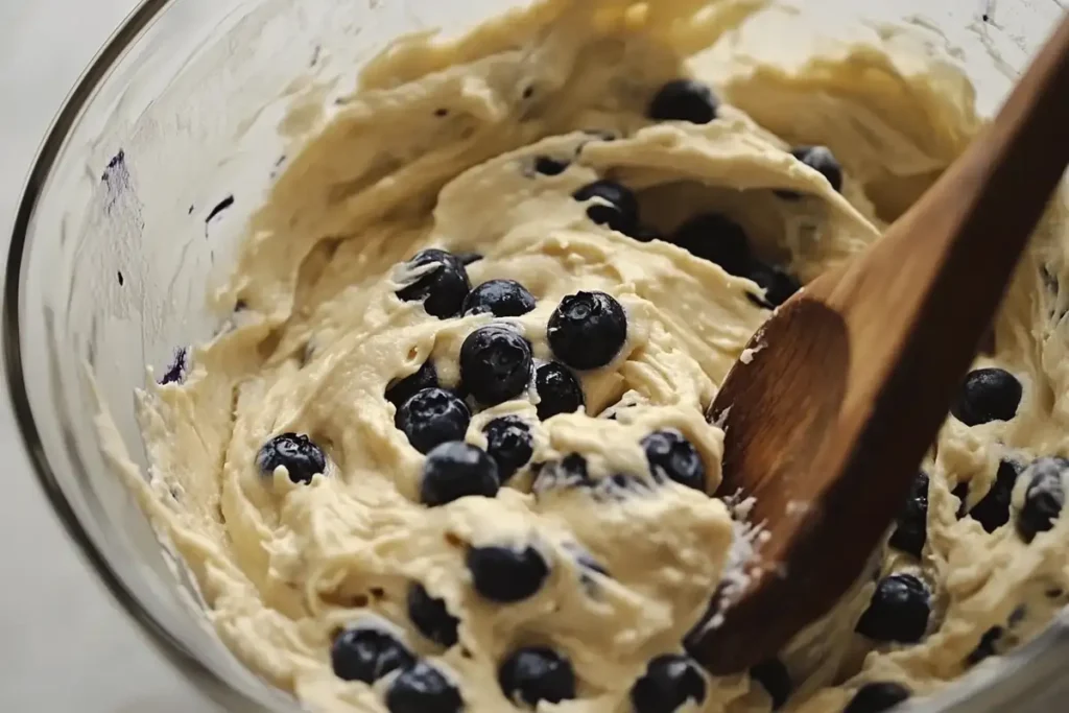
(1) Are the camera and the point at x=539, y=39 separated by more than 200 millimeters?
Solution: yes
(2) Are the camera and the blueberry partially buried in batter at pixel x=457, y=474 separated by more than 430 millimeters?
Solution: no
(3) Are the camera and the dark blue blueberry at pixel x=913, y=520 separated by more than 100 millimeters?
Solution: yes
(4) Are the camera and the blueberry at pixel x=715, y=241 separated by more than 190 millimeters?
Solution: yes
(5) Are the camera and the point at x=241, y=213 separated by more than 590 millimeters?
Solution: no
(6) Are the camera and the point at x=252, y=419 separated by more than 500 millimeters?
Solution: no
